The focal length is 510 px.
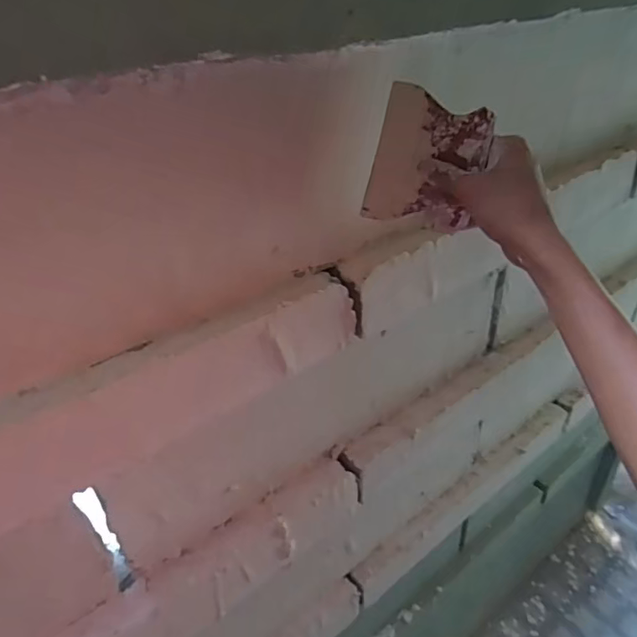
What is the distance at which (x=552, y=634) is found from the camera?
1506 millimetres

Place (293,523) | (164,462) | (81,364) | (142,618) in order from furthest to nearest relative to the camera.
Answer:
(293,523), (142,618), (164,462), (81,364)

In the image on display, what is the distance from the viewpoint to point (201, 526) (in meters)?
0.58

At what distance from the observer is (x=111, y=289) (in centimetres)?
39.9

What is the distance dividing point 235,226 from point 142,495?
0.27 metres

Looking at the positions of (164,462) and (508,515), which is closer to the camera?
(164,462)

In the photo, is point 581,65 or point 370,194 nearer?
point 370,194

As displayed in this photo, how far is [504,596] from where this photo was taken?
1.54 m

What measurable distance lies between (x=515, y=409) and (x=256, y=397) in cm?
79.9

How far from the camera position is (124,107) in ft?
1.14

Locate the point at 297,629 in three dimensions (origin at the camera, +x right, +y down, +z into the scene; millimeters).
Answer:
(-32, 458, 750)

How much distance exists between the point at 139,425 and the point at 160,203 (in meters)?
0.18

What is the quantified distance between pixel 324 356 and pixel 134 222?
0.23 m

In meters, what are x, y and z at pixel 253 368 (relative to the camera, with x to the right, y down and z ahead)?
(-0.059, 0.045, 0.462)

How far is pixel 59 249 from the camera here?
0.37 metres

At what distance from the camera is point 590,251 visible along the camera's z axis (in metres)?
0.83

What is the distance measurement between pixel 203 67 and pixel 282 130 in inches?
3.40

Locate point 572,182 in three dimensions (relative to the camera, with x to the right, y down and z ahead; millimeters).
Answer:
(342, -183, 684)

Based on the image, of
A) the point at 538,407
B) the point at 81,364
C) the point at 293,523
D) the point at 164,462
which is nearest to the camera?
the point at 81,364

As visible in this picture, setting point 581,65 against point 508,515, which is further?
point 508,515

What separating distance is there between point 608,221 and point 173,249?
72.6 cm

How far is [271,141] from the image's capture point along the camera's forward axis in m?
0.43

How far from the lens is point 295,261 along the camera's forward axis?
1.640ft
